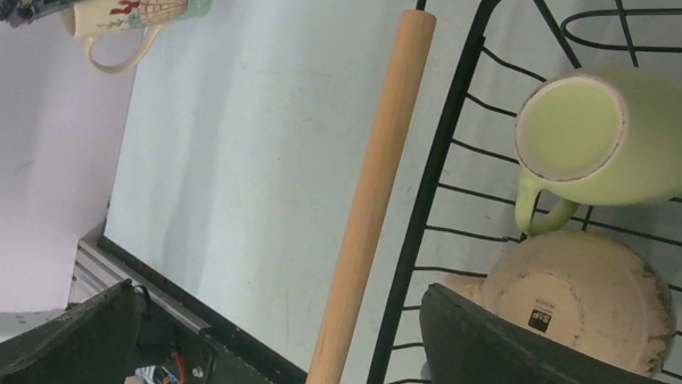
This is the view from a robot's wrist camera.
How far off are the gripper fingertips from the yellow-green cup at pixel column 615, row 138? Reply in plain English.
=> roughly 195 millimeters
need to line the fingers up with the tan cup at pixel column 572, row 286, which way, left or right? Reply in plain English.
=> Should be right.
What advance is still needed to bring the fingertips level with the tan cup at pixel column 572, row 286? Reply in plain English.
=> 61 millimeters.
